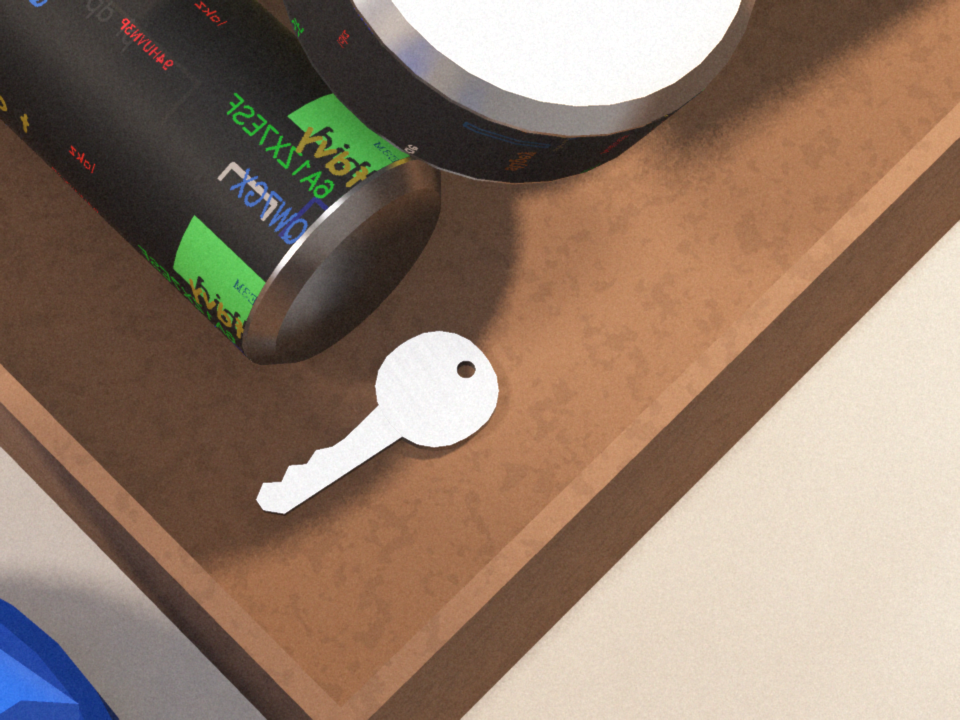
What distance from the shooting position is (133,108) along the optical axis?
39.8 centimetres

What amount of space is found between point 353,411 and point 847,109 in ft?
0.413

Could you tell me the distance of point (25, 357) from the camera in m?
0.433

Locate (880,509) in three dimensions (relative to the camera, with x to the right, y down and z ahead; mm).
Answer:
(81, 30, 426)

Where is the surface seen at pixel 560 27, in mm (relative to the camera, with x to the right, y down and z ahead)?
(14, -57, 363)

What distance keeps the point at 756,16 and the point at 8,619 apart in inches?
8.15

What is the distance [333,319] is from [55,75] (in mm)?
71

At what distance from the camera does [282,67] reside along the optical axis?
15.83 inches

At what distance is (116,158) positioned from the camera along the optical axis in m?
0.401

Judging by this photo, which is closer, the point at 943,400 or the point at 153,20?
the point at 153,20

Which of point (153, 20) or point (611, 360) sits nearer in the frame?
point (153, 20)

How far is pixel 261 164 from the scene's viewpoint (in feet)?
1.282

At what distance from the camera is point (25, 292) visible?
1.438 feet

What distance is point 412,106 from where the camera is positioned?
1.197ft

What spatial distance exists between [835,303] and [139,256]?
14.6 centimetres

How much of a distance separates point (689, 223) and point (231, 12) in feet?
0.350

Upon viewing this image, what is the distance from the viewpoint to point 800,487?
1.403 feet

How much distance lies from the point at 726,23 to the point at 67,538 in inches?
6.54

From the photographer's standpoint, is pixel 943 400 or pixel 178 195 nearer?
pixel 178 195

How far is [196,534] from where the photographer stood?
0.420 meters

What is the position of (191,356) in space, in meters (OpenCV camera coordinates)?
(-0.059, -0.001, 0.434)
